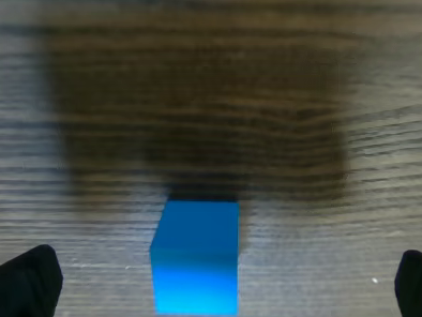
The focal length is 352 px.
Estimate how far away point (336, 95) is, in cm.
10.6
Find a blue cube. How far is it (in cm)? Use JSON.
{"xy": [196, 258], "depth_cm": 10.0}
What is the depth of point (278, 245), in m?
0.13
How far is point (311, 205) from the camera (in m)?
0.12
